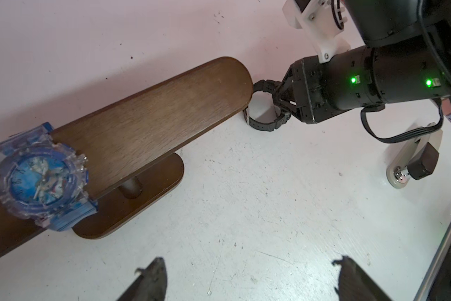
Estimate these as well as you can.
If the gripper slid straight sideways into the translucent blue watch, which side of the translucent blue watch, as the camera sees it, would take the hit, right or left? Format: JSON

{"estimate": "right"}

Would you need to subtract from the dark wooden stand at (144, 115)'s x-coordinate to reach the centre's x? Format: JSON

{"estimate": "no"}

